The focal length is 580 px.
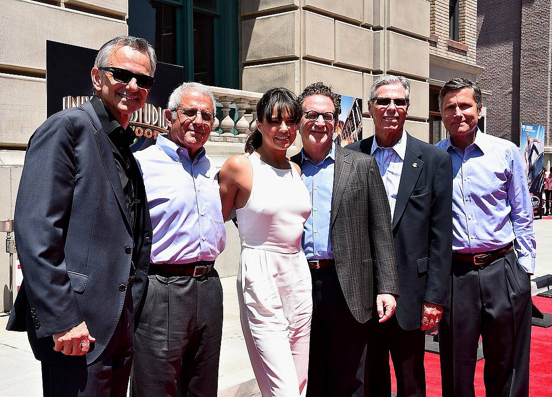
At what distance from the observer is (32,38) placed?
22.3 feet

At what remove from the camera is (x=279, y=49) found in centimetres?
1049

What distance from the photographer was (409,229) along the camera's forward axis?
3.63 meters

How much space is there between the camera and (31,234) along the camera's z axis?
216cm

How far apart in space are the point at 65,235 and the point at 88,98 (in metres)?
4.59

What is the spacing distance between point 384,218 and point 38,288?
2.09 m

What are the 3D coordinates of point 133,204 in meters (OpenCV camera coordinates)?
(-0.65, 0.03, 2.65)

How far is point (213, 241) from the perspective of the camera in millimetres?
3207

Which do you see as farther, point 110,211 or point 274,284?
point 274,284

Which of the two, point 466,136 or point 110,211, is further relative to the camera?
point 466,136

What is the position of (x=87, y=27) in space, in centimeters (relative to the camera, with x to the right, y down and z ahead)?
(-240, -218, 732)

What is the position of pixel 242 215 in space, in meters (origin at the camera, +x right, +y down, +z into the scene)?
(-0.19, 0.09, 3.26)

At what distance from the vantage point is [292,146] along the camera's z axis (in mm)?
10062

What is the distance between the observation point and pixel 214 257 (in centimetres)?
327

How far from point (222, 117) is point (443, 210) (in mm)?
6780

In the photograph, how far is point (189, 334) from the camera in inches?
122

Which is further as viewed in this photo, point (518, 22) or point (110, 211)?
point (518, 22)

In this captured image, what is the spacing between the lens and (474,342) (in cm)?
383

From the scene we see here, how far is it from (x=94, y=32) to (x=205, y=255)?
527 cm

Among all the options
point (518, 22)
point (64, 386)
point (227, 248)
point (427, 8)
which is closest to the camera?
point (64, 386)

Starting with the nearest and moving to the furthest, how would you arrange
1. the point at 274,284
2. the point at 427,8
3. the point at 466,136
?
the point at 274,284, the point at 466,136, the point at 427,8

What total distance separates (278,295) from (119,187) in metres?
1.17

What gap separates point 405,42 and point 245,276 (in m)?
10.1
